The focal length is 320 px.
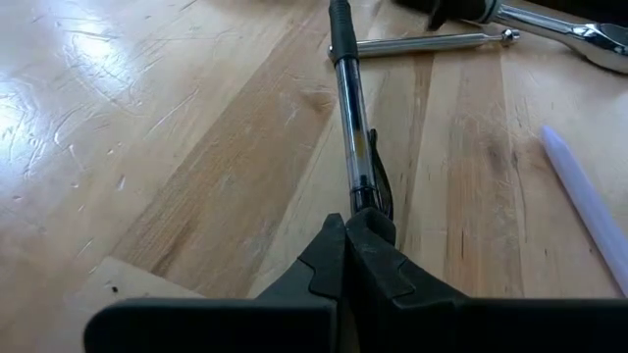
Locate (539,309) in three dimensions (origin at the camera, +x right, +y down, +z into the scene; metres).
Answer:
(0.027, 0.016, 0.037)

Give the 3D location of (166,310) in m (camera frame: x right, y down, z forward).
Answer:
(-0.017, 0.015, 0.035)

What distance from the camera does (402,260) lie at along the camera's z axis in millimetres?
73

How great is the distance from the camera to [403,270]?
0.070 metres

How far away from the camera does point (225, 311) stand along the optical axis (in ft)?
0.117

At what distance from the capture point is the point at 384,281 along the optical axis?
66mm

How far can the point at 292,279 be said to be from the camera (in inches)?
2.59

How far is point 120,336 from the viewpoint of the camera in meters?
0.036

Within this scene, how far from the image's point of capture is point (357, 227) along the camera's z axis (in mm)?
96

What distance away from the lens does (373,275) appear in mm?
70

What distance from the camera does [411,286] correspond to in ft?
0.206
